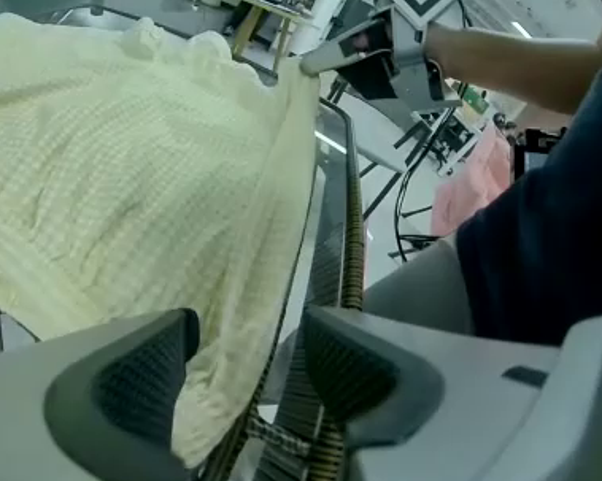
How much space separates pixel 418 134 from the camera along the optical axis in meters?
1.13

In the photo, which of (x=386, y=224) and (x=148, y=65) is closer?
(x=148, y=65)

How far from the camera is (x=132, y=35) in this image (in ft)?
0.63

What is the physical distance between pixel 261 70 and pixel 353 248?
353mm

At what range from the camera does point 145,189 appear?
4.76 inches

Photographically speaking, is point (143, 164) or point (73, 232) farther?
point (143, 164)

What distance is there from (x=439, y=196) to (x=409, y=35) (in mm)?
1525

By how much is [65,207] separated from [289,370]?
0.511 ft

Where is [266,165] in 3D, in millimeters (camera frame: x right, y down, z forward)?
(-27, -60, 185)

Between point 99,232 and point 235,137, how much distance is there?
139 millimetres

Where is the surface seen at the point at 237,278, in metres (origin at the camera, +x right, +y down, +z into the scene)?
(-0.033, 0.021, 0.127)

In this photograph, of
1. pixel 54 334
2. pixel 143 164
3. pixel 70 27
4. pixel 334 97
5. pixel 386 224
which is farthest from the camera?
pixel 386 224

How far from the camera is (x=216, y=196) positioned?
0.15m

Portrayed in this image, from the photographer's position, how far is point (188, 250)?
11.9cm

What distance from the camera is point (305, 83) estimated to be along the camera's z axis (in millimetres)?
237

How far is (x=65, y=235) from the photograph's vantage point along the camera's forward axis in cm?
8.3

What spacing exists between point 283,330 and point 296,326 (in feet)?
0.04

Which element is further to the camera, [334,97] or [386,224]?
[386,224]

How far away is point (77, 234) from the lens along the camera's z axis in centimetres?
8.7

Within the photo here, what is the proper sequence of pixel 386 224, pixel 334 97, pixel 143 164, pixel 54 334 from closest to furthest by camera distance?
pixel 54 334, pixel 143 164, pixel 334 97, pixel 386 224

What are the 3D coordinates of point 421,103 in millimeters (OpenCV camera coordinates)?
(136, -137, 228)

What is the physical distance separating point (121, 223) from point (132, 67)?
0.700 ft

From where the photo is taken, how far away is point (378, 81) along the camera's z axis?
24.9 cm
